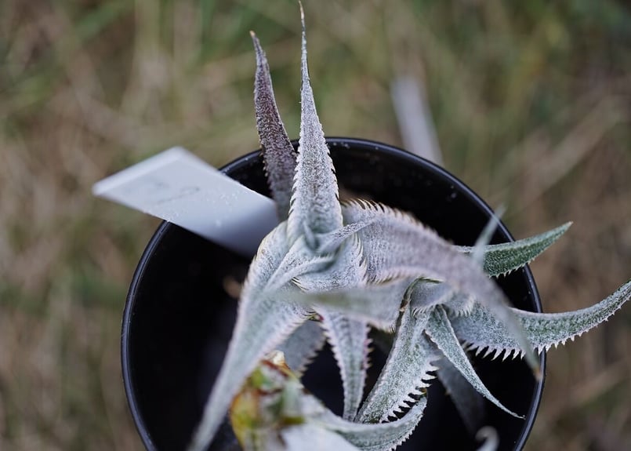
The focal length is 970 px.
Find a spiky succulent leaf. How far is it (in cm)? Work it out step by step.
Location: (312, 172)
Endpoints: (302, 14), (317, 247)
Apparent size = sqrt((317 - 302)^2 + (247 - 14)^2) = 233 px
Actual size: about 5.4 cm
Depth = focal length * actual size / apparent size = 970 * 5.4 / 233 = 22.5 cm
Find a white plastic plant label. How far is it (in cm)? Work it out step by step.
Location: (194, 199)
Endpoints: (106, 177), (274, 226)
Apparent size = sqrt((274 - 106)^2 + (226 - 177)^2) = 175 px
Actual size: about 4.1 cm
Depth = focal length * actual size / apparent size = 970 * 4.1 / 175 = 22.7 cm
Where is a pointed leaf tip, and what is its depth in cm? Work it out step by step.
Location: (272, 135)
Endpoints: (253, 31), (286, 218)
Apparent size = sqrt((286 - 253)^2 + (218 - 31)^2) = 190 px
Actual size: about 4.7 cm
Depth = focal length * actual size / apparent size = 970 * 4.7 / 190 = 24.0 cm
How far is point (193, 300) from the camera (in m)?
0.297
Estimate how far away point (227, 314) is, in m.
0.310
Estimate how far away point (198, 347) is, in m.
0.301
